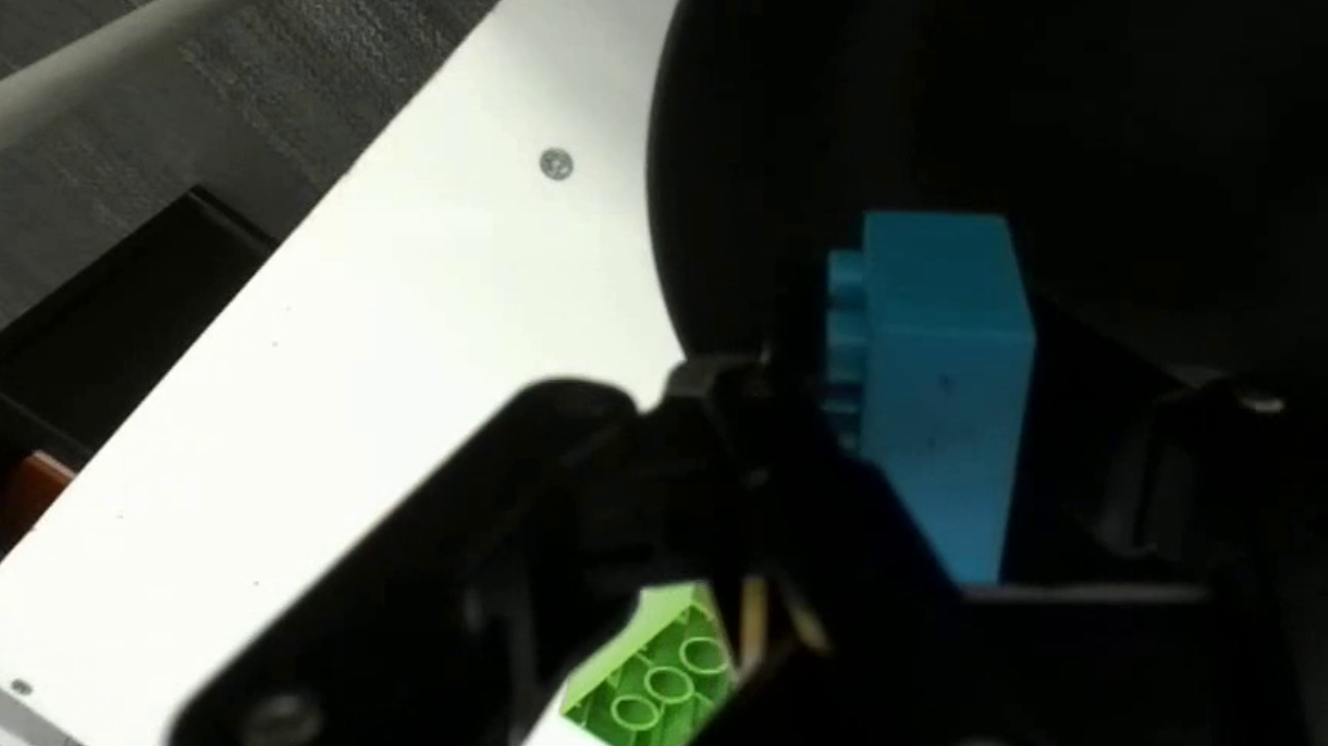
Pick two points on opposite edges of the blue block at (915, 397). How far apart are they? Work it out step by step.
True span ≈ 2.4 cm
Edges: (828, 394), (1024, 401)
Span in the image = √((1024 - 828)² + (401 - 394)²) = 196 px
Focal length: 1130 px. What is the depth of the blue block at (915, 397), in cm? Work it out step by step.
Depth = focal length × true span / span in the image = 1130 × 2.4 / 196 = 13.8 cm
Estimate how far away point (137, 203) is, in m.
1.34
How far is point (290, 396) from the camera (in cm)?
30.7
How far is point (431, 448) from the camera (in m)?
0.31
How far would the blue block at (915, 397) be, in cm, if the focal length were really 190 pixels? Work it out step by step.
Depth = focal length × true span / span in the image = 190 × 2.4 / 196 = 2.3 cm
